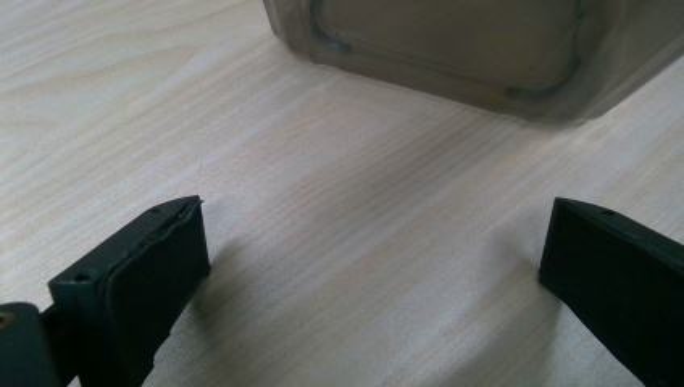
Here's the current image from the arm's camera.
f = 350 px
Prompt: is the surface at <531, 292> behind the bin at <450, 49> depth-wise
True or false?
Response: false

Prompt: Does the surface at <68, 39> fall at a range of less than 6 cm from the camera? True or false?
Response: false

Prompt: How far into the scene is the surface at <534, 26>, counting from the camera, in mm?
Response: 143

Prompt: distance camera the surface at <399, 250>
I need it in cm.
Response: 10.6

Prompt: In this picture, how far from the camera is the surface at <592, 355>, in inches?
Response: 3.7

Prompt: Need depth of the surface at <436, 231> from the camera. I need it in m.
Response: 0.109

